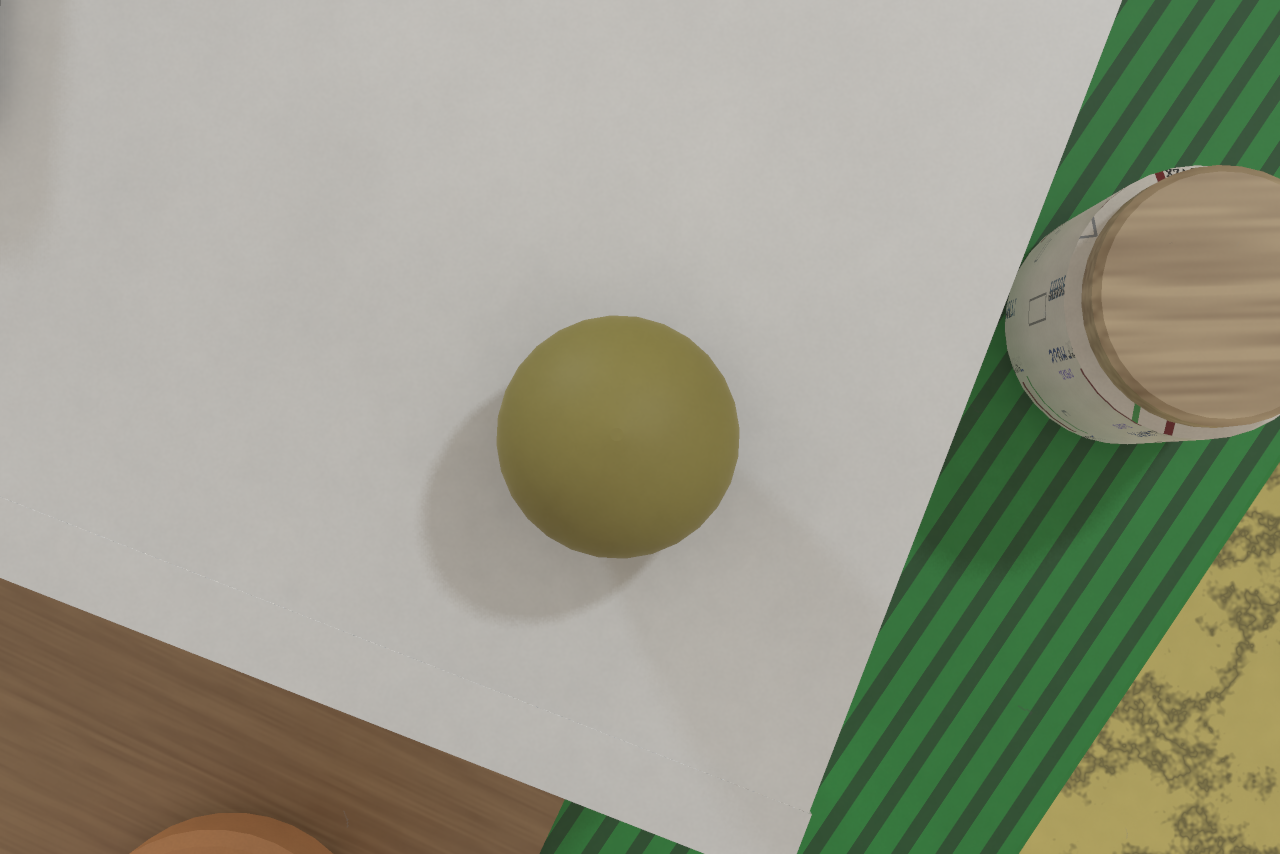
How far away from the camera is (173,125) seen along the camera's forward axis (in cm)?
31.8

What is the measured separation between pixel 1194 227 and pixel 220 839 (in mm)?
326

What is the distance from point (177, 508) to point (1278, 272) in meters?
0.294

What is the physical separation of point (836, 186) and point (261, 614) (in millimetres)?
126

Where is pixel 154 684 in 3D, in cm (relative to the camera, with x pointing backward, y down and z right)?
(-56.8, 8.1, -15.3)

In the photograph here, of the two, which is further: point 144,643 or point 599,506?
point 144,643

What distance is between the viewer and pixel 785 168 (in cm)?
31.8

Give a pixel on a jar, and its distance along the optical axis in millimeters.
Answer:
[1156, 310], 467 millimeters

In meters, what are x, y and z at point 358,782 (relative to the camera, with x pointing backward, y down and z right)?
(-0.567, 0.112, -0.088)

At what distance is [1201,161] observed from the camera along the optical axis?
1.880ft

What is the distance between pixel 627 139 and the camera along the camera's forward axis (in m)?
0.318

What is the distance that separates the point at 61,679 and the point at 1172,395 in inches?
13.64

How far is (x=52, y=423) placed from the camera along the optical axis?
1.039 feet

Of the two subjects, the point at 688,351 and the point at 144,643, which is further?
the point at 144,643

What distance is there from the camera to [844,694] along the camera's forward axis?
316 mm

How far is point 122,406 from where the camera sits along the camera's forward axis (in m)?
0.317

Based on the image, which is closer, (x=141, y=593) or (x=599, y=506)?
(x=599, y=506)

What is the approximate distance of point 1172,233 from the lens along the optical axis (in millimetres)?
468
